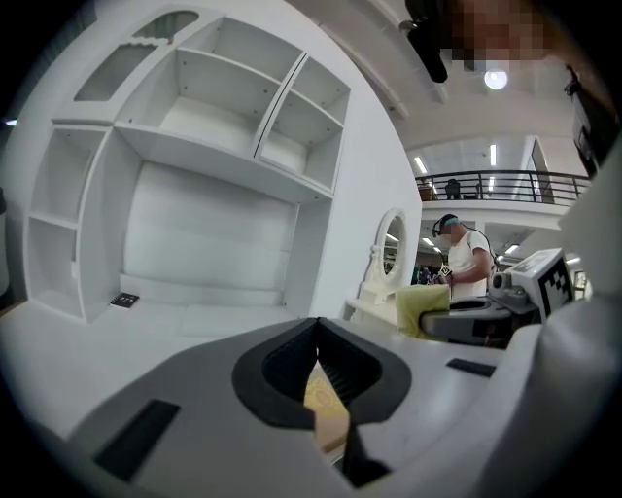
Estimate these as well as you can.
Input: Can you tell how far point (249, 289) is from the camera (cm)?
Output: I'd say 60.6 centimeters.
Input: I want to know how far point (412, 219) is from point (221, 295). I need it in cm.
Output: It comes to 206.6 centimeters.
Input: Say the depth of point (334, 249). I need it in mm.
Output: About 886 millimeters.
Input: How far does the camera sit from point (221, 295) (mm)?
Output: Estimated at 521 millimeters.
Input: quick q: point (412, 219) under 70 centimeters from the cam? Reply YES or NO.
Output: NO
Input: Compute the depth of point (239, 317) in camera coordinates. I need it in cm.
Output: 47.2 centimeters or so.
